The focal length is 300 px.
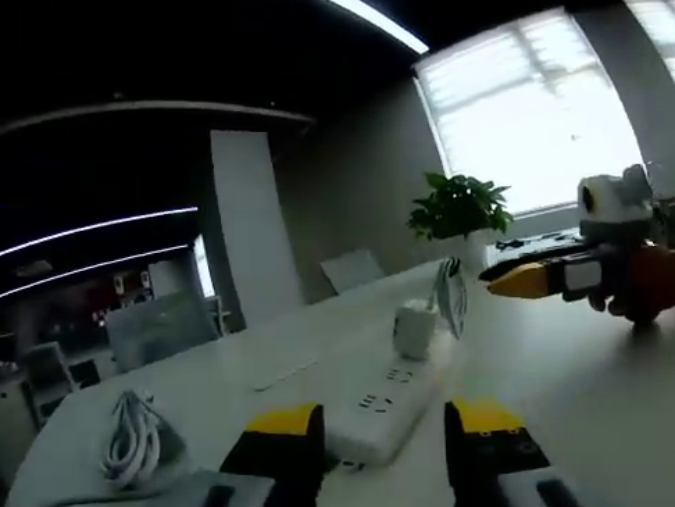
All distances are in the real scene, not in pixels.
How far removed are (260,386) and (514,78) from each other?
2739 mm

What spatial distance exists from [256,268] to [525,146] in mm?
2666

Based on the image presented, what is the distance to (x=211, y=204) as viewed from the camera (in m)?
2.809

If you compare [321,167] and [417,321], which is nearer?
[417,321]

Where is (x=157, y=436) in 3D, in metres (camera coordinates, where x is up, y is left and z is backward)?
(-0.159, 0.171, -0.191)

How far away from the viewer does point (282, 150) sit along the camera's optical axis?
3785 millimetres

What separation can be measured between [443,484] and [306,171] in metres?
3.694

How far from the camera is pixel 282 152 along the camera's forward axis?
3.799 meters

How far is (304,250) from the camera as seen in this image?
3775mm

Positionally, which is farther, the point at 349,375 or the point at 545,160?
the point at 545,160

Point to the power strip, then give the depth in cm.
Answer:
(377, 409), 19.0 cm

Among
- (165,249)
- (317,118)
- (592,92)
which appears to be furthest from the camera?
(165,249)

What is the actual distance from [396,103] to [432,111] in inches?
15.12

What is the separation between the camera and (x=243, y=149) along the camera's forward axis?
9.718 feet

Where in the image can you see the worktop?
[642, 406]

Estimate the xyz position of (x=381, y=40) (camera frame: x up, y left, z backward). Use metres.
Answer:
(2.042, -0.336, -2.257)

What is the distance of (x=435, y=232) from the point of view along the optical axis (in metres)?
1.016

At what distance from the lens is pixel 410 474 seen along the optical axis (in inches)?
5.40

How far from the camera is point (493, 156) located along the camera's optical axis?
214.3 centimetres
